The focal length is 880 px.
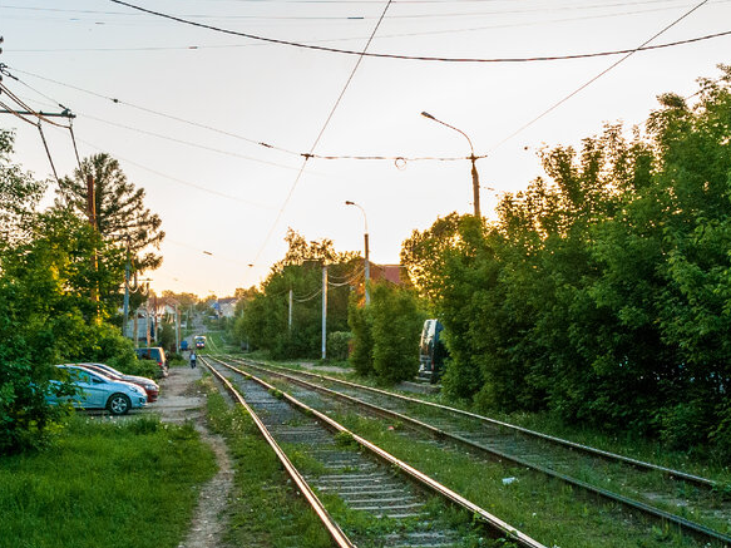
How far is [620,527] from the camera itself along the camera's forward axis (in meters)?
8.90

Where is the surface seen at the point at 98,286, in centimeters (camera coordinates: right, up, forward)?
(-493, -25, 1629)

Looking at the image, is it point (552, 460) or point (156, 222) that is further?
point (156, 222)

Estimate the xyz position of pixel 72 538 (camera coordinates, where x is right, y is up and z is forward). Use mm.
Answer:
(-2931, -2651, 8637)

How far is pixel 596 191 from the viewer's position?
18943mm

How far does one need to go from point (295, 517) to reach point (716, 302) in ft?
23.2

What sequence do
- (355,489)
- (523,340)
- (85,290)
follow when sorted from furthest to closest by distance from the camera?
(523,340), (85,290), (355,489)

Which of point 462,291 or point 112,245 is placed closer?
point 112,245

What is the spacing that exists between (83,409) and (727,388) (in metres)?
19.8

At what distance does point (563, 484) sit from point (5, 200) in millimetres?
12218

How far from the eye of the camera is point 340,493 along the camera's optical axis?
11.2 meters

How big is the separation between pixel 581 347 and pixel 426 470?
5844 millimetres

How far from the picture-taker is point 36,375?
13840mm

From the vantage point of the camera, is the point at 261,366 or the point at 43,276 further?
the point at 261,366

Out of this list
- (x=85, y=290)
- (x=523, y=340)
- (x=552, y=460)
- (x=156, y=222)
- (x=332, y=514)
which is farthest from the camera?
(x=156, y=222)

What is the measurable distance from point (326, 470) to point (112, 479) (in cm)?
311

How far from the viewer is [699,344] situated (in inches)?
527

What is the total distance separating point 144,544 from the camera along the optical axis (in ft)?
28.9

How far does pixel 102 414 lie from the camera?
26.6 m

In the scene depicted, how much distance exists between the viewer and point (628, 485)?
11174 mm

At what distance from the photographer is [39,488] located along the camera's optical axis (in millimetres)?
10509

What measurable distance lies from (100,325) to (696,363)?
10237mm

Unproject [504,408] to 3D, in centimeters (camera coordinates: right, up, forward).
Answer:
(365, -353, 2268)
